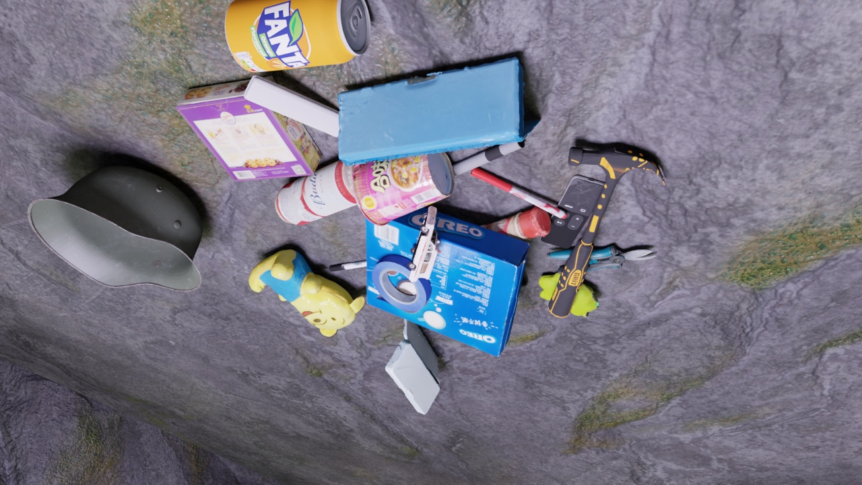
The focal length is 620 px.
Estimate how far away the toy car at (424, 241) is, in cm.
83.9
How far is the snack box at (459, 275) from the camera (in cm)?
92.7
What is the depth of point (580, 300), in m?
0.961
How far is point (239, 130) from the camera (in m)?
0.828
